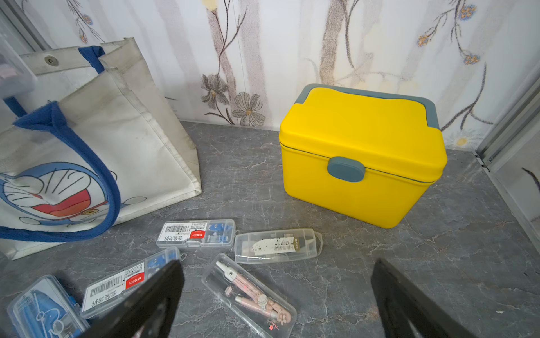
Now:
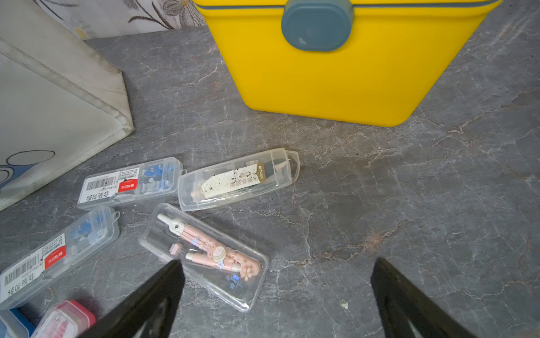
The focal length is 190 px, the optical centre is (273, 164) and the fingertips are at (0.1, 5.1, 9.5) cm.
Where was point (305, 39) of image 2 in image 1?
[339, 174]
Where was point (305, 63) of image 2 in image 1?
[335, 182]
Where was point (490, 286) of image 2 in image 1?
out of view
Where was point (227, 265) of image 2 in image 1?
[267, 310]
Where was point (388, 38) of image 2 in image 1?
[383, 183]
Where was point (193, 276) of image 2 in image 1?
[241, 315]
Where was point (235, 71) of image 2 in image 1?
[288, 175]
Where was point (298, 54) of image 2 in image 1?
[332, 178]
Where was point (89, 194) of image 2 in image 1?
[167, 236]
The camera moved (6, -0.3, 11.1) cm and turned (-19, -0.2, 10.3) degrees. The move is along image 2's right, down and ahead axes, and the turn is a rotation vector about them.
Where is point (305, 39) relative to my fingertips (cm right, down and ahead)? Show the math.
Match in image 1: (339, 174)
Lens distortion: small, but non-square pixels can throw off triangulation
Depth by eye ≈ 13.7 cm
Right of the camera ≈ 2.3 cm
Down from the camera ≈ -8.4 cm
From the fingertips = (right, down, depth) − fingertips = (2.3, -8.4, 13.7) − (0.1, 5.1, 9.5) = (2.2, -13.5, 4.2) cm
Would the fingertips close on that exact spot? no
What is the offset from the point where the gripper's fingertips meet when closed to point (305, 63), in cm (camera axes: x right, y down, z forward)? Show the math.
Match in image 1: (335, 182)
Lens distortion: small, but non-square pixels can throw off triangulation
Depth by eye ≈ 16.4 cm
Right of the camera ≈ 2.7 cm
Down from the camera ≈ -8.1 cm
From the fingertips = (right, down, depth) − fingertips = (2.7, -8.1, 16.4) − (0.1, 5.1, 9.5) = (2.6, -13.2, 6.9) cm
Would the fingertips close on that exact spot? no
